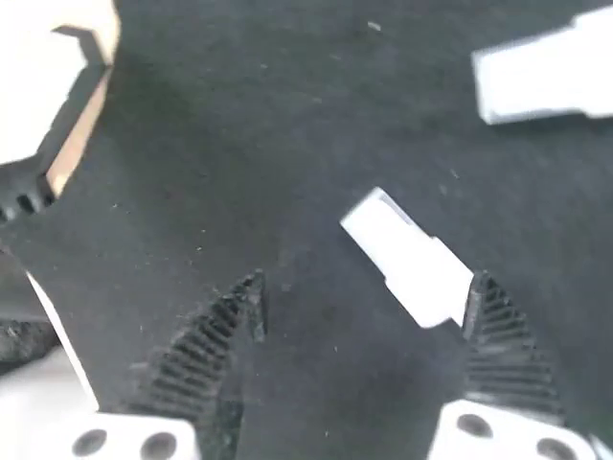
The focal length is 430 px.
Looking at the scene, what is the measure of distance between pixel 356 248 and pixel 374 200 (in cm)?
2.0

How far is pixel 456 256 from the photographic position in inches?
6.03

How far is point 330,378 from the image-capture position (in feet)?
0.59

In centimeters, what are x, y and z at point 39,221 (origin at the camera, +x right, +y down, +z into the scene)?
(-10.8, -0.1, 18.0)

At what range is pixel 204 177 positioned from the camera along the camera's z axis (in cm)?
16.1

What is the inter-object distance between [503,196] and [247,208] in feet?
0.29

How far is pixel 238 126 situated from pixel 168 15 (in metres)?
0.04

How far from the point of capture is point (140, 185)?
0.17 m

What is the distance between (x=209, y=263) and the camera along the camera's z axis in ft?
0.57

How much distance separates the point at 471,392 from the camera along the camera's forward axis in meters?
0.08

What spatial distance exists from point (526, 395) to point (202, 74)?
0.13m

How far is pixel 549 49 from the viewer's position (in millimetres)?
125

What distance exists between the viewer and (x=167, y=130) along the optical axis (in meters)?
0.16

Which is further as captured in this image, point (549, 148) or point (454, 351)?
point (454, 351)

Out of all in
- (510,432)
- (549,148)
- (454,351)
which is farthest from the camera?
(454,351)

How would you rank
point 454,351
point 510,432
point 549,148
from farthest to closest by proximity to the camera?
point 454,351
point 549,148
point 510,432

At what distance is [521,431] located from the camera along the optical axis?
0.239ft

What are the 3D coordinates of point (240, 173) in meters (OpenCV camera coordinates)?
(-0.022, -0.019, 0.158)

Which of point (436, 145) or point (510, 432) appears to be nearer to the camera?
point (510, 432)

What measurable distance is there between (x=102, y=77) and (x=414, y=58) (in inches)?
4.12

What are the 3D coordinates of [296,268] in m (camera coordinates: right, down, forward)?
(-0.002, 0.017, 0.167)

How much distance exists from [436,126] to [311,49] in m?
0.05
